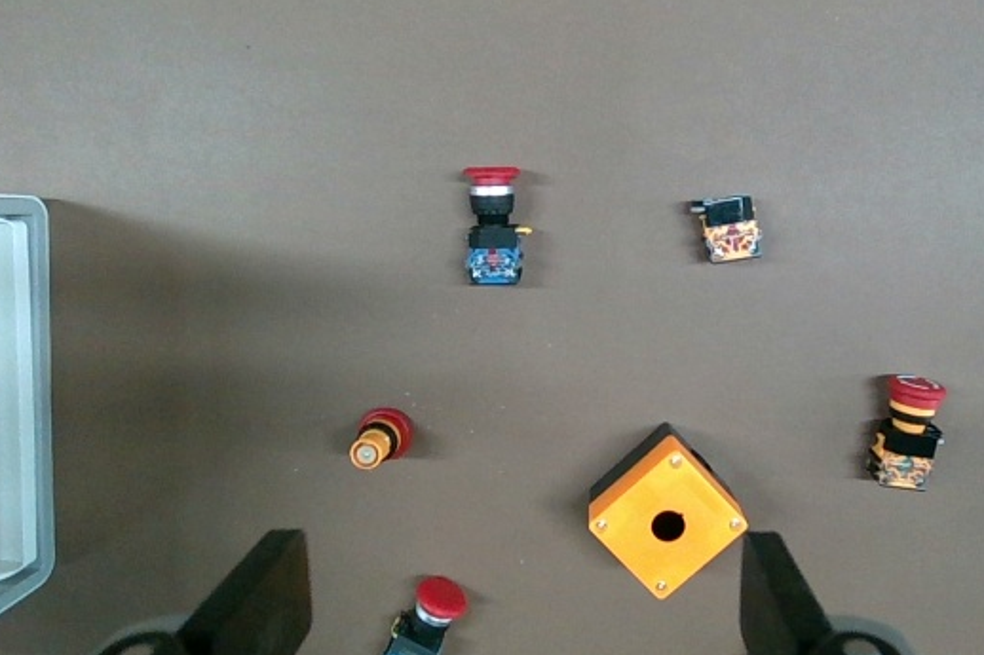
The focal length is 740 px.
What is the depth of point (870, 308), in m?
0.510
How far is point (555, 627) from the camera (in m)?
0.546
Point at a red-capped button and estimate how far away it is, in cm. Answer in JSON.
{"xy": [439, 595], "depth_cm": 52.2}
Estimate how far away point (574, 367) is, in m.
0.517
